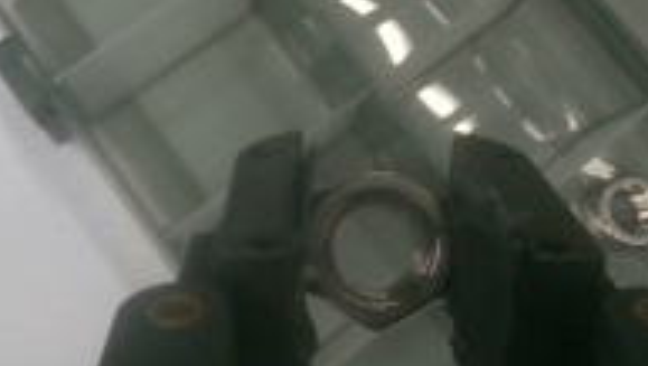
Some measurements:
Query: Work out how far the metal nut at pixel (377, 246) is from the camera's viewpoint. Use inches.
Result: Approx. 4.1 in.
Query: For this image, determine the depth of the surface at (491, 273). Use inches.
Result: Approx. 3.3 in.
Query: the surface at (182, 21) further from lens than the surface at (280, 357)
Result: Yes.
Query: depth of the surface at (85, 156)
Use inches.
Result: Approx. 8.6 in.
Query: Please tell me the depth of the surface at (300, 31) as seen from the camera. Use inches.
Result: Approx. 9.0 in.
